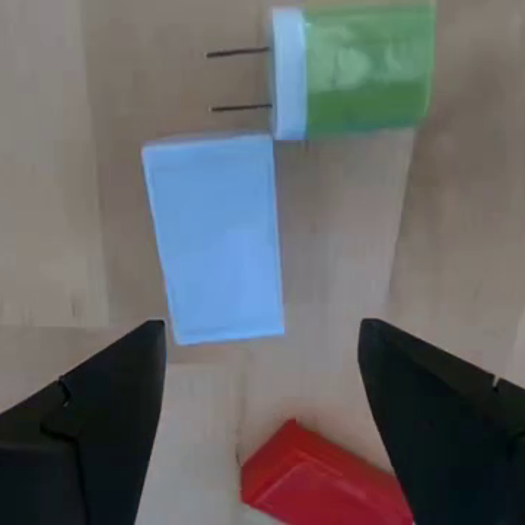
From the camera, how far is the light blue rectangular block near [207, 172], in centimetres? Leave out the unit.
12.6

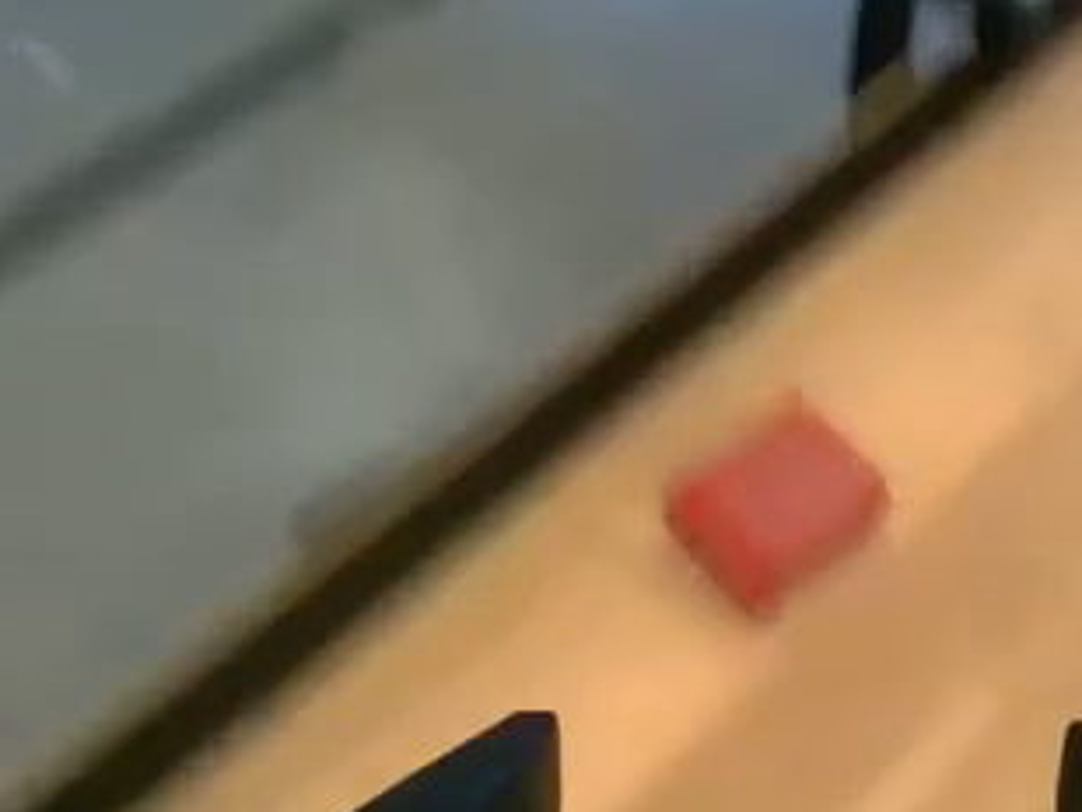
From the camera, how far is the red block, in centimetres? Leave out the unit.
34.7

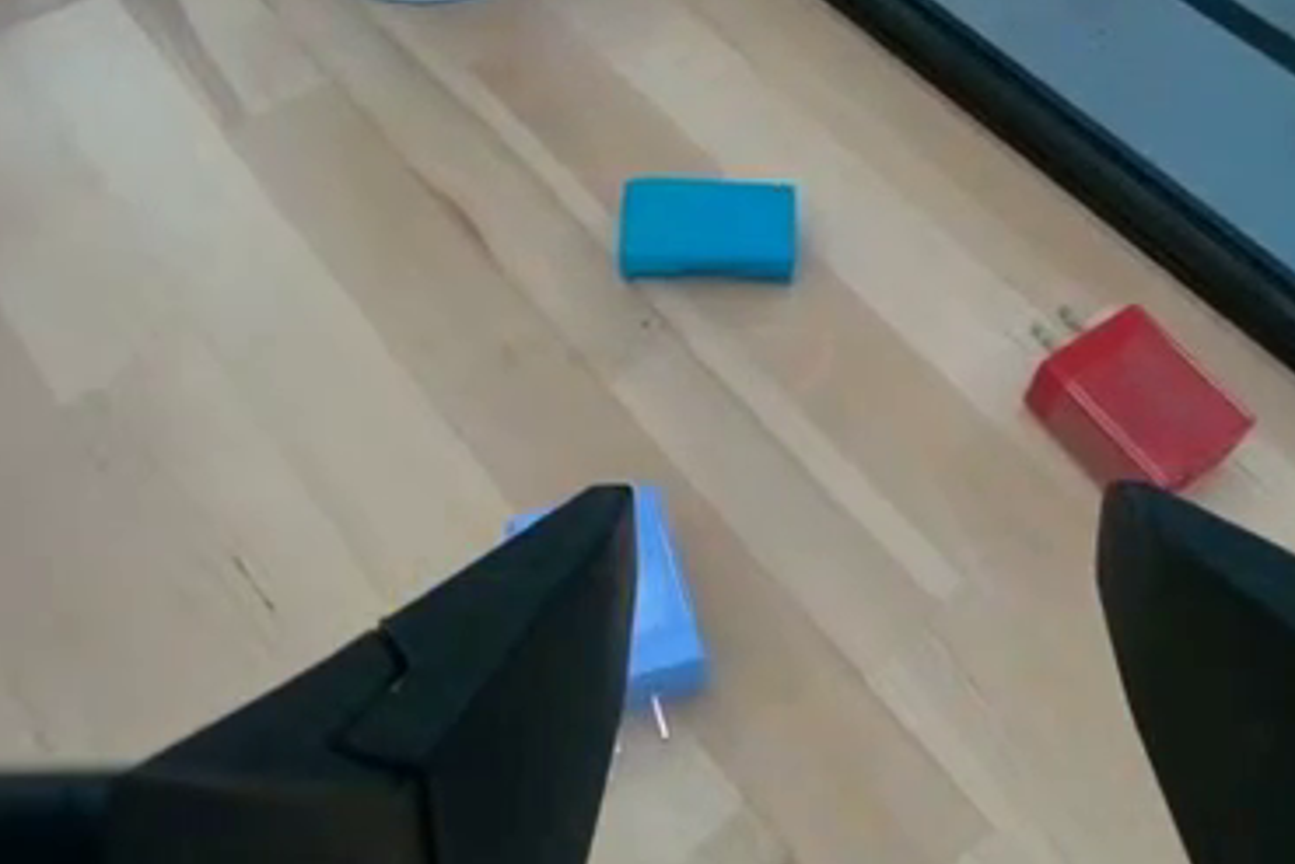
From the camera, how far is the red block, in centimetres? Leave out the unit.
36.2

